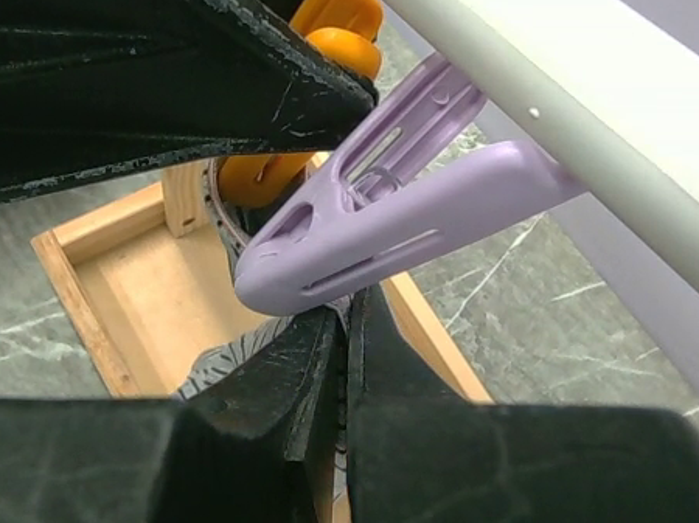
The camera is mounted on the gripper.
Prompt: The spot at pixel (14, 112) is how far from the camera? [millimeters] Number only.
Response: 98

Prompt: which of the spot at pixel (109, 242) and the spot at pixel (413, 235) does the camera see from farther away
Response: spot at pixel (109, 242)

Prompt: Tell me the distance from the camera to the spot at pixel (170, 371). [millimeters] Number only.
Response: 487

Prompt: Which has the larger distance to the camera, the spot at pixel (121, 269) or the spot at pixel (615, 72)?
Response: spot at pixel (121, 269)

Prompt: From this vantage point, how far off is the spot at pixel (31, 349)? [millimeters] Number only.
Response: 475

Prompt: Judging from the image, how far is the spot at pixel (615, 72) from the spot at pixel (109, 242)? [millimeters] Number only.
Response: 474

